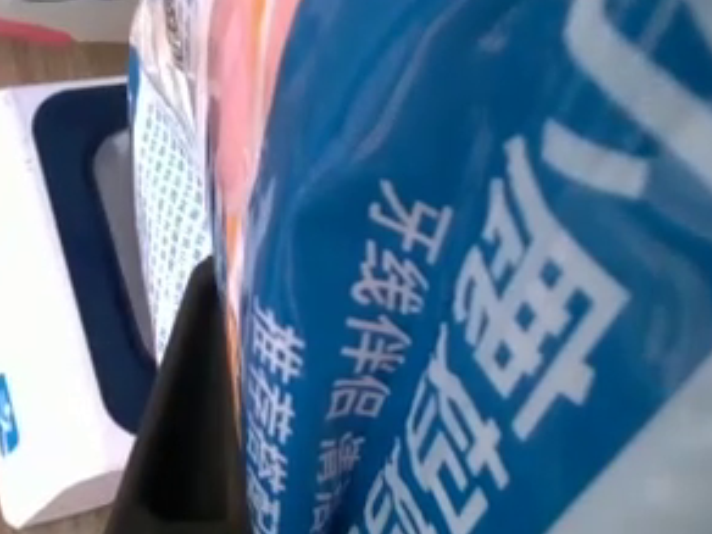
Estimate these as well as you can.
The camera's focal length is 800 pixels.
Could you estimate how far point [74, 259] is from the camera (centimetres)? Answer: 15.6 cm.
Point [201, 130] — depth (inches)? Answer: 3.9 in.
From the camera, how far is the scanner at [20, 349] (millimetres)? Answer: 157 mm.
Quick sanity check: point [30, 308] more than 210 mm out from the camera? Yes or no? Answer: No.
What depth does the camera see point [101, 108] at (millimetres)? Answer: 175 mm.
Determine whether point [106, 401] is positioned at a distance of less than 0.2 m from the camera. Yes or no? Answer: Yes.
